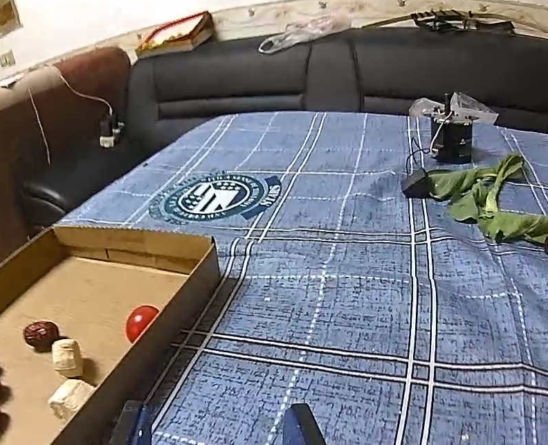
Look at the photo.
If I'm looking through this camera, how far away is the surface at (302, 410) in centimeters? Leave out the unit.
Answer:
11
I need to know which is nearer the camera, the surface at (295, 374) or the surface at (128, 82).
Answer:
surface at (295, 374)
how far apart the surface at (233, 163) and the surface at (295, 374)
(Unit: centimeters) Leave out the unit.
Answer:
39
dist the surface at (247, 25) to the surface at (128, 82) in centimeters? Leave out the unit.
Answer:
56
